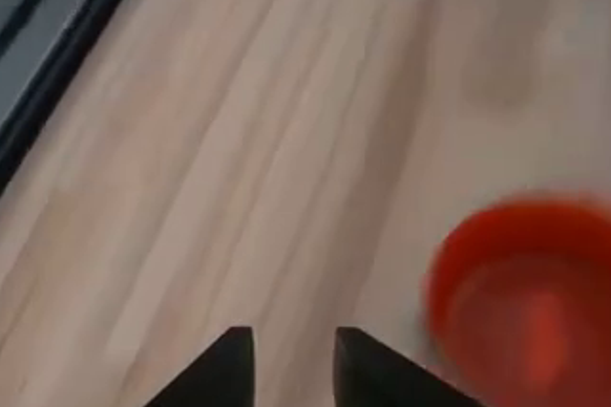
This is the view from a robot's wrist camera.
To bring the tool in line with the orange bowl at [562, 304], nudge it right.
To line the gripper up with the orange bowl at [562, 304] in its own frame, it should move 0.148 metres right and 0.073 metres down.
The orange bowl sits 0.310 metres from the camera.
